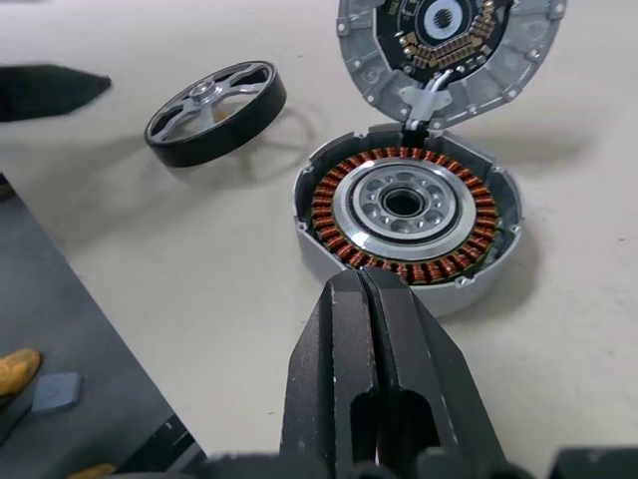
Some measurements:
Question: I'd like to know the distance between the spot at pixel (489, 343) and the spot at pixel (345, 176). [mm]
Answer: 93 millimetres

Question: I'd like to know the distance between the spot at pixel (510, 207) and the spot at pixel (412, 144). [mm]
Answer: 55 millimetres

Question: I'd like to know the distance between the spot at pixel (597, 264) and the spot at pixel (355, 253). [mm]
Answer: 106 millimetres

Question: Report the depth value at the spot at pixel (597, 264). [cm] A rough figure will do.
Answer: 17 centimetres

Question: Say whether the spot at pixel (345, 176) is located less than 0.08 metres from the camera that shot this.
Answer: No

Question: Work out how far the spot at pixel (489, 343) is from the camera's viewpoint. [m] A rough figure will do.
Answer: 0.15 metres

